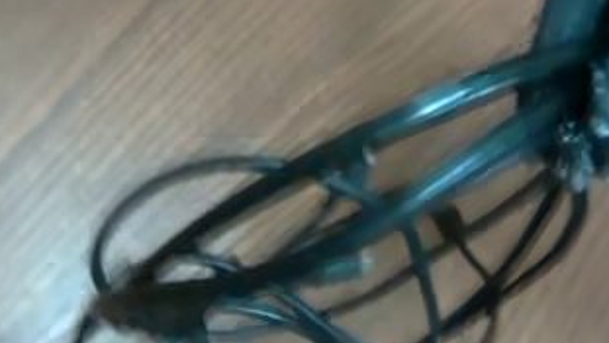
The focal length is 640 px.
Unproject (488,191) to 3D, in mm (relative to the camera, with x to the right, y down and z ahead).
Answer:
(119, 14, 444)

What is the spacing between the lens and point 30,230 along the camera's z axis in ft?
1.119

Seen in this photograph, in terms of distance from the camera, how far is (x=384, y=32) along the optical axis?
1.534 ft

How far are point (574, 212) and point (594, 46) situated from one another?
0.372 metres

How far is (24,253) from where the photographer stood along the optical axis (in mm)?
335

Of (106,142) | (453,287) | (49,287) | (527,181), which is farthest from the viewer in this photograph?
(527,181)

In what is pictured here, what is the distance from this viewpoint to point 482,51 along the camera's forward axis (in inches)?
19.17

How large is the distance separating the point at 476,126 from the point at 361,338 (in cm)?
17.2

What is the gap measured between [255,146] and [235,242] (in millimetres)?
64

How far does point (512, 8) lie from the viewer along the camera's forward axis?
1.674 feet

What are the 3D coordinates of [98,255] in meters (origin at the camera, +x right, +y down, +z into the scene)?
(-0.117, 0.047, 0.348)

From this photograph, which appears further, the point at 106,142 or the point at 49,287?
the point at 106,142

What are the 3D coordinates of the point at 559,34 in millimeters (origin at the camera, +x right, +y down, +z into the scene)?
(39, -21, 109)

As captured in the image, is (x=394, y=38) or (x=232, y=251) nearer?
(x=232, y=251)

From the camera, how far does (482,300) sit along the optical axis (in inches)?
16.25

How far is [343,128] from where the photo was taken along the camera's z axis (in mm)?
428

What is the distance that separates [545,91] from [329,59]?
1.138 ft

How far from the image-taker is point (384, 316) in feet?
1.274

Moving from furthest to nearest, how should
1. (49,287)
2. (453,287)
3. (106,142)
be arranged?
(453,287), (106,142), (49,287)

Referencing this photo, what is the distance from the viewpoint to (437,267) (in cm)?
41.1

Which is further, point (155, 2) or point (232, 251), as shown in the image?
point (155, 2)

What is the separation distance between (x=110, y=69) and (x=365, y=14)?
0.183 meters

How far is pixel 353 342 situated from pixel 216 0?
9.41 inches
